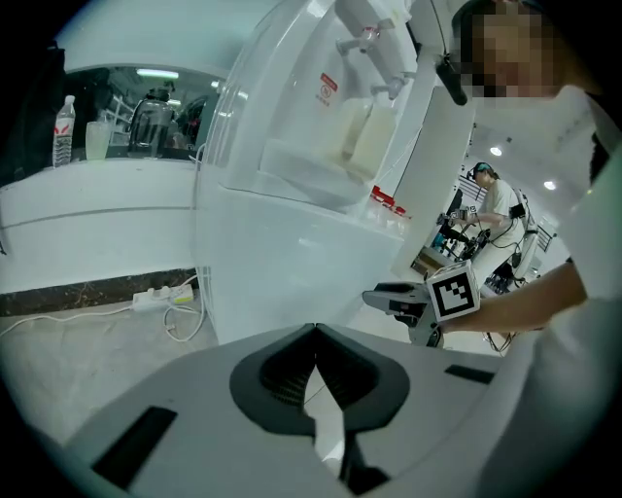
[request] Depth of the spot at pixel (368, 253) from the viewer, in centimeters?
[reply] about 23.8 cm
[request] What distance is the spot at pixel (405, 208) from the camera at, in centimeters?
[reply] about 111.1 cm
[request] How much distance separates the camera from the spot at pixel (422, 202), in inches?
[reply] about 40.1 in
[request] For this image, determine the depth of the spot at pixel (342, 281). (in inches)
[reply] about 9.8 in
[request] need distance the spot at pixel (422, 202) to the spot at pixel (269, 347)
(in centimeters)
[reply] about 139.4 cm
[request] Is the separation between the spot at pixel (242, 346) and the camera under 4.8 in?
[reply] yes
